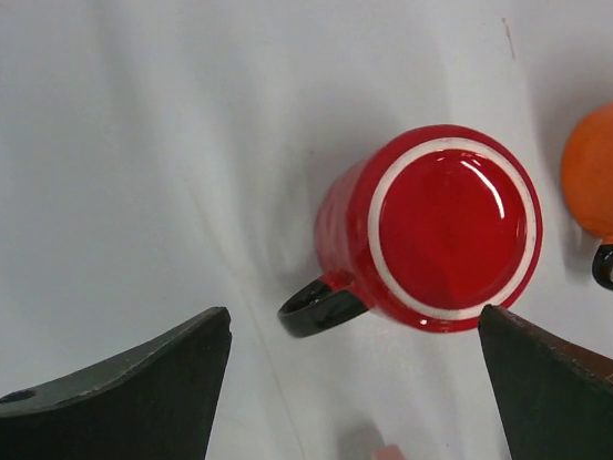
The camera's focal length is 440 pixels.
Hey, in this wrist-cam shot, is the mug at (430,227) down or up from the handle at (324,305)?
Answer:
up
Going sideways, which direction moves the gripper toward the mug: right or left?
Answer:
right
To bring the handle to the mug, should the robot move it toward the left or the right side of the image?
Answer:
right
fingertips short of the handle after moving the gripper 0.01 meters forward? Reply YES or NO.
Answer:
YES.
